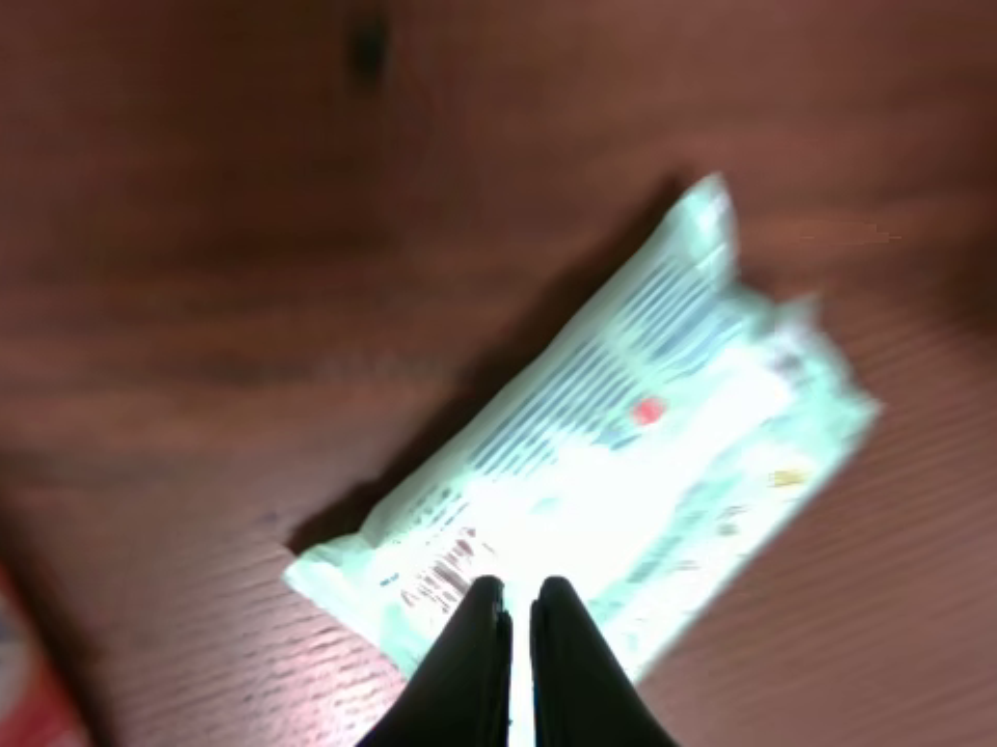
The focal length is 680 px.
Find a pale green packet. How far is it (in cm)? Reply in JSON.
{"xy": [655, 447], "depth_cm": 15.6}
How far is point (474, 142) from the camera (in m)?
0.161
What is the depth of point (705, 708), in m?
0.191
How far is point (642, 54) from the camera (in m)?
0.169
